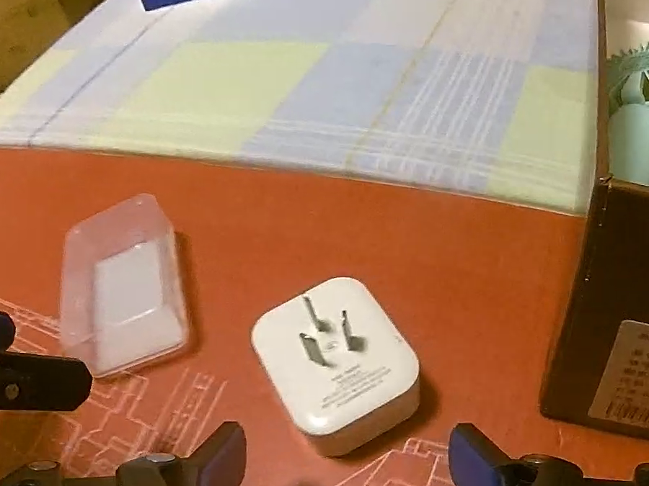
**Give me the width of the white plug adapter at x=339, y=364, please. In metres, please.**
0.049

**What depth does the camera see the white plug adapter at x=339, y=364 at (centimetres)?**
19.2

